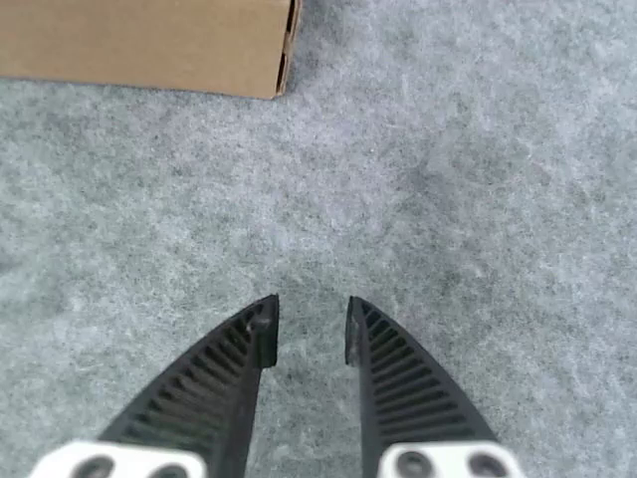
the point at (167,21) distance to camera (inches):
5
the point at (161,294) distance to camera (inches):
6
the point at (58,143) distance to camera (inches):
6
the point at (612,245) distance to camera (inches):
7
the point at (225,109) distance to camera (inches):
6
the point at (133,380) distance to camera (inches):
5
